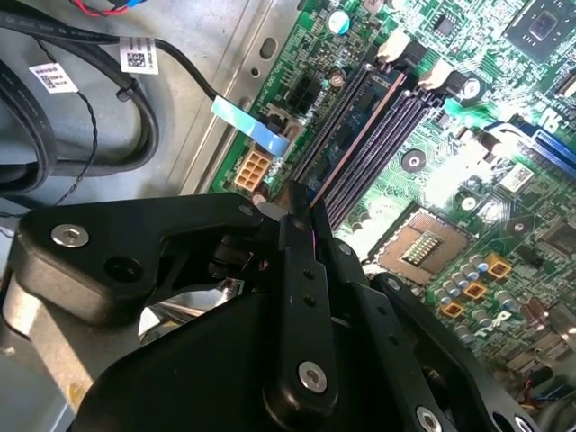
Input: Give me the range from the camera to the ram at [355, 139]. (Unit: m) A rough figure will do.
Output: 0.16 m.
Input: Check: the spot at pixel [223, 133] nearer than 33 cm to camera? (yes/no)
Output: Yes.
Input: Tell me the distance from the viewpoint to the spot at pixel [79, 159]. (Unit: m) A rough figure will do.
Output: 0.18 m.
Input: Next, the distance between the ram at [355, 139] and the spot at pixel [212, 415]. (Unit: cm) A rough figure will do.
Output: 13 cm.
